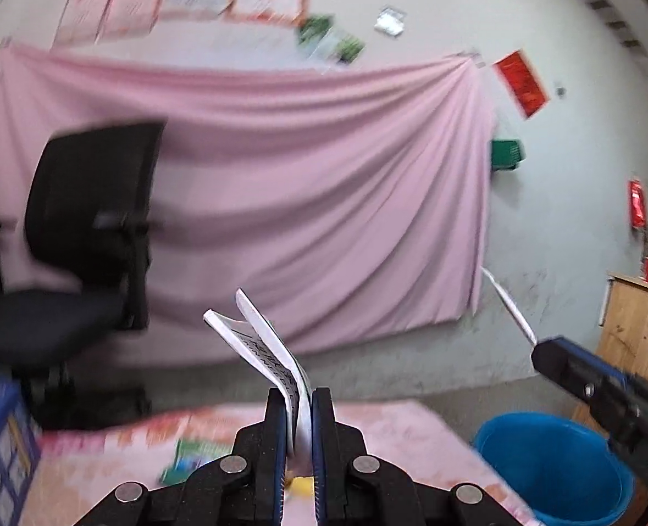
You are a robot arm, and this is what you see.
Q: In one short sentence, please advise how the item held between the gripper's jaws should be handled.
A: Grip it gently and keep it steady so that its thin sheets do not crease or tear.
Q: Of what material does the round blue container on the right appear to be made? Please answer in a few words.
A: Blue plastic
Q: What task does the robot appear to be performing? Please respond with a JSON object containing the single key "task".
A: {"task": "holding a folded white paper item in the gripper above a cloth-covered surface"}
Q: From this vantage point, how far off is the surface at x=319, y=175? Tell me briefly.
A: The depth is 107.4 cm.
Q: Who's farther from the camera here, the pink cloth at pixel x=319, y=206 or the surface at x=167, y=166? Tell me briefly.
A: That's the pink cloth at pixel x=319, y=206.
